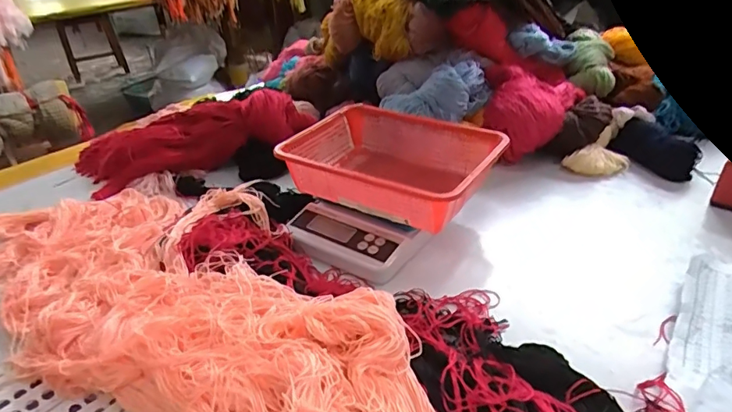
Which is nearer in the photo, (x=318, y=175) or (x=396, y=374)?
(x=396, y=374)

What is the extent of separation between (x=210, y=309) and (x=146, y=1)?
2.103 meters

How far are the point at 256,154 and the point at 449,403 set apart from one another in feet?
1.699

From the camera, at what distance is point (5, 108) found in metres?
1.682

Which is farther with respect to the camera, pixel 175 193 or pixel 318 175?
pixel 175 193

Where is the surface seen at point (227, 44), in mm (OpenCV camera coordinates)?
(-744, -870, 2637)

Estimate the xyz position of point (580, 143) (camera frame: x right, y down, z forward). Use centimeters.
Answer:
(31.9, -9.2, 72.7)

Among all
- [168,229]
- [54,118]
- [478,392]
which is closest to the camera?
[478,392]

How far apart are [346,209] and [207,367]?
269 millimetres

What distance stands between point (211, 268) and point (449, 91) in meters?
0.434

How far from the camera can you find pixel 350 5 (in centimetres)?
86.1

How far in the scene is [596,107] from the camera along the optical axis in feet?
2.520

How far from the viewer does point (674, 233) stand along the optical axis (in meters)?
0.618

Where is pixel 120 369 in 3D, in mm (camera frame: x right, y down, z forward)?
(-209, 139, 419)

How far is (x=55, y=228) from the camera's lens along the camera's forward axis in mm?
637

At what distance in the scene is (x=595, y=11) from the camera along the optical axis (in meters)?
2.365

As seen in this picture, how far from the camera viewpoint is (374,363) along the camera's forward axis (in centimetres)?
38.9

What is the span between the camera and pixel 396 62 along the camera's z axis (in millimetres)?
821

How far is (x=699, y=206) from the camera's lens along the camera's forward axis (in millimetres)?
673

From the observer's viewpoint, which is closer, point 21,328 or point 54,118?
point 21,328

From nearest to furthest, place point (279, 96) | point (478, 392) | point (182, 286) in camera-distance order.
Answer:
point (478, 392), point (182, 286), point (279, 96)

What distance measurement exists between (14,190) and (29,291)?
30.3 cm

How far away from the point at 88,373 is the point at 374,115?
0.494 metres
